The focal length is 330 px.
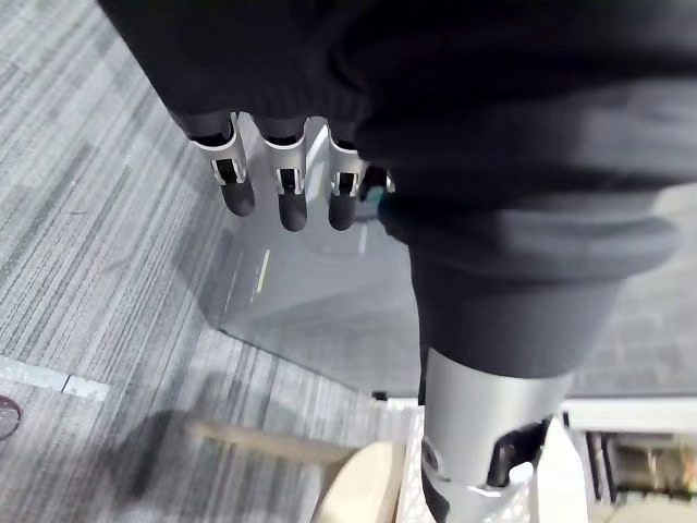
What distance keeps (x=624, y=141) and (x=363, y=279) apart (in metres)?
0.376

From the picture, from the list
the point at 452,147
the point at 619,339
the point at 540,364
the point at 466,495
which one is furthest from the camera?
the point at 619,339

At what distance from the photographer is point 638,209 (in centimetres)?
6.0

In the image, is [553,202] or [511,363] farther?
[511,363]

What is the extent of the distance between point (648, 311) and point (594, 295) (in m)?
0.471

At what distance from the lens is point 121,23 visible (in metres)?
0.063

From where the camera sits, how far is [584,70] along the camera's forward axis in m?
0.046

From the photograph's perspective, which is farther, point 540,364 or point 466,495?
point 466,495

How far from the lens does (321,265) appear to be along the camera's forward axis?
1.652 feet

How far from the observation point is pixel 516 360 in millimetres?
82

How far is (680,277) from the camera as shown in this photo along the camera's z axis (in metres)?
0.345

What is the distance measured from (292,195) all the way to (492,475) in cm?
13.9

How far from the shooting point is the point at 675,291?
370mm

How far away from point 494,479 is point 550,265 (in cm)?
8.9

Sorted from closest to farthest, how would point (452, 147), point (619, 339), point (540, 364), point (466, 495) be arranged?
point (452, 147) < point (540, 364) < point (466, 495) < point (619, 339)

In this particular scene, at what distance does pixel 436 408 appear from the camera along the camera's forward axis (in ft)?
0.361

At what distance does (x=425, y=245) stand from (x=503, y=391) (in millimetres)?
49

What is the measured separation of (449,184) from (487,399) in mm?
63

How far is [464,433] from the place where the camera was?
107 millimetres

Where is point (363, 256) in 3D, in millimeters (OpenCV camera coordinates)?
(8, -21, 437)

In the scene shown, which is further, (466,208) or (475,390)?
(475,390)

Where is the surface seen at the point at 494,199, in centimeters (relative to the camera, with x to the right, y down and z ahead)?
(2.6, -1.4, 6.2)

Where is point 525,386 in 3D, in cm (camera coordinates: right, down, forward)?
(4.4, 3.0, 8.7)
